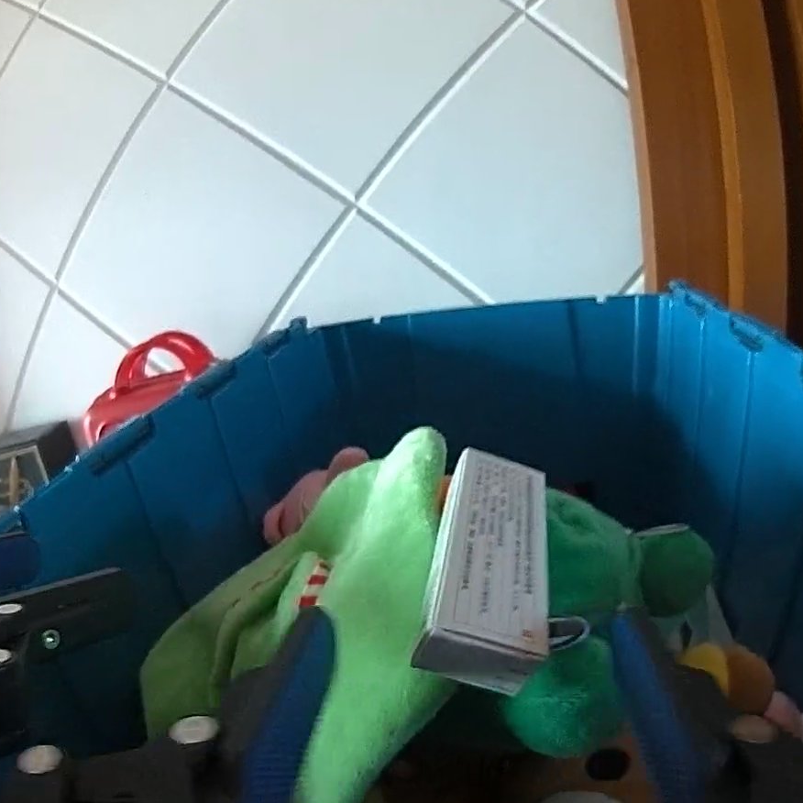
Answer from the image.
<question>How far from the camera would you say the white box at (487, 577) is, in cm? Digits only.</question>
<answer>12.4</answer>
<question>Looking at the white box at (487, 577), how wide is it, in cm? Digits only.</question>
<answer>2.7</answer>
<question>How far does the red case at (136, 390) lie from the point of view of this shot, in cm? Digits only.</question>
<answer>70.0</answer>
